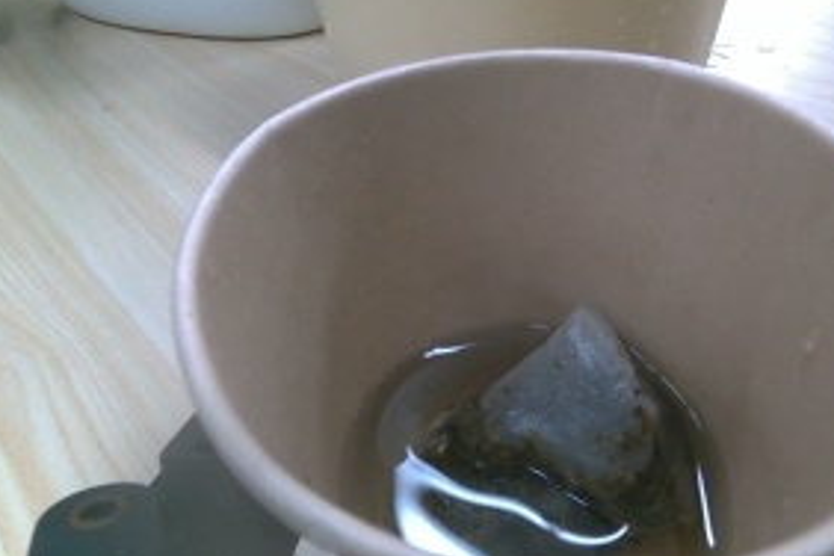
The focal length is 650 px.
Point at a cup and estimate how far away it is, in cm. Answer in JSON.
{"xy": [397, 22], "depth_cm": 18.1}
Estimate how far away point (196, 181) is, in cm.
21.5
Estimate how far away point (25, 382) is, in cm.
15.8
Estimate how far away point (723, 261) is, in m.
0.090
